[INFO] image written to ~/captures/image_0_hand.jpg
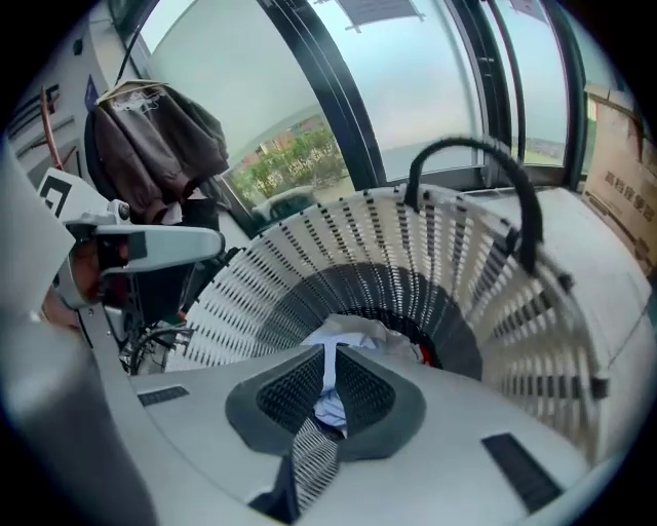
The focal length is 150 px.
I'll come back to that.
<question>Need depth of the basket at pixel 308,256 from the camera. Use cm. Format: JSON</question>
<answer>{"answer_cm": 31.0}</answer>
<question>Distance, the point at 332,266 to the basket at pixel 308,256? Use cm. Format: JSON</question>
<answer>{"answer_cm": 5.3}</answer>
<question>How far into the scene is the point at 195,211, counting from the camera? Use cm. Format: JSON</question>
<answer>{"answer_cm": 66.8}</answer>
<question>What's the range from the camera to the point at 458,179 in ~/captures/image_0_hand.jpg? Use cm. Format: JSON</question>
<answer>{"answer_cm": 64.3}</answer>
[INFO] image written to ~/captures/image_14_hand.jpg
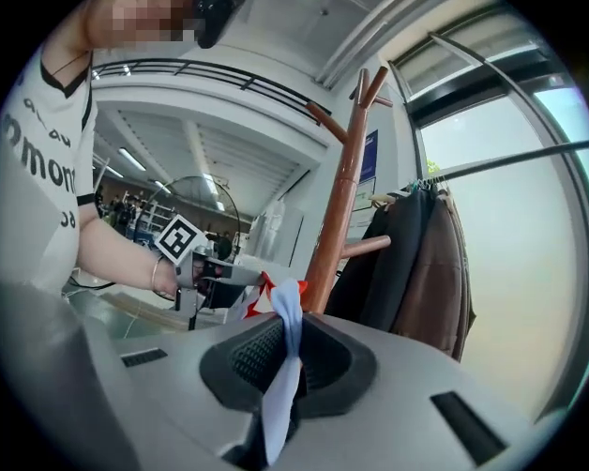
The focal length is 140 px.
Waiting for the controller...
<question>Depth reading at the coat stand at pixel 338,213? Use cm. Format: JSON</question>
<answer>{"answer_cm": 15.9}</answer>
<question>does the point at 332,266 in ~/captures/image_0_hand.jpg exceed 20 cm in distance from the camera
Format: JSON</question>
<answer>{"answer": true}</answer>
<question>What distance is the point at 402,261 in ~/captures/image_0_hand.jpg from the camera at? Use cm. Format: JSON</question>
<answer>{"answer_cm": 21.7}</answer>
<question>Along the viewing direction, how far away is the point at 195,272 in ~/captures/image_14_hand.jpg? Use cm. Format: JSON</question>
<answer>{"answer_cm": 19.7}</answer>
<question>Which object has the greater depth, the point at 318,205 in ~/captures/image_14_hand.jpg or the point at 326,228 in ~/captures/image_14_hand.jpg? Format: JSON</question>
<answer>{"answer": "point at 318,205 in ~/captures/image_14_hand.jpg"}</answer>
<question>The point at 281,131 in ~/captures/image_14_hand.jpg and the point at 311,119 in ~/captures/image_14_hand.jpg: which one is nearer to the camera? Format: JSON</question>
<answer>{"answer": "point at 281,131 in ~/captures/image_14_hand.jpg"}</answer>
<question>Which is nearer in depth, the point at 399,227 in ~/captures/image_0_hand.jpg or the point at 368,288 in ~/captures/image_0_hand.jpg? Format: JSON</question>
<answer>{"answer": "point at 399,227 in ~/captures/image_0_hand.jpg"}</answer>
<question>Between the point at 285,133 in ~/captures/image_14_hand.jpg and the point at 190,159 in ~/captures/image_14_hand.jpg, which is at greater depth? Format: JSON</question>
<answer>{"answer": "point at 190,159 in ~/captures/image_14_hand.jpg"}</answer>
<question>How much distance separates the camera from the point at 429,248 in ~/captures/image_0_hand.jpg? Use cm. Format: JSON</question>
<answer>{"answer_cm": 15.9}</answer>
